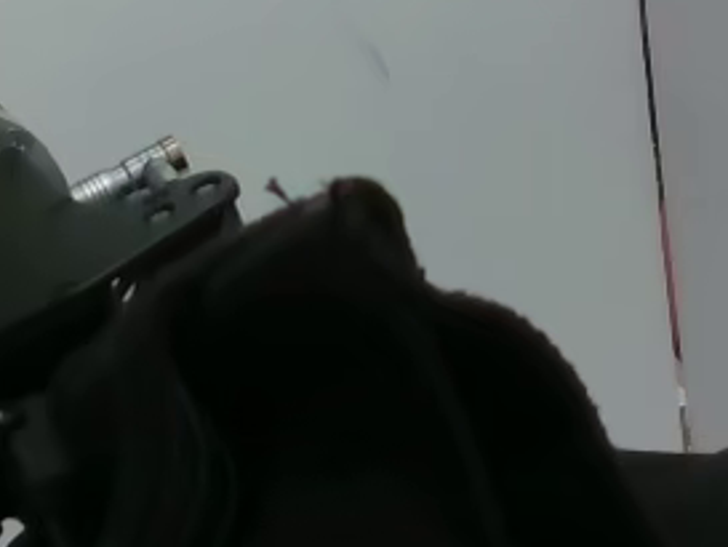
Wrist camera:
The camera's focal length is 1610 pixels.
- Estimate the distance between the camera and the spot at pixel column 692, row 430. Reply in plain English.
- The depth of the spot at pixel column 692, row 430 is 95.7 cm.
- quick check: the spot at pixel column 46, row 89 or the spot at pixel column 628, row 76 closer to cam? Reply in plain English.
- Between the spot at pixel column 46, row 89 and the spot at pixel column 628, row 76, the one that comes first in depth is the spot at pixel column 46, row 89.
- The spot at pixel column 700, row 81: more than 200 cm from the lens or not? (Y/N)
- N
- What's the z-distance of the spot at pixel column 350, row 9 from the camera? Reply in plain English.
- The camera depth at the spot at pixel column 350, row 9 is 89.5 cm.
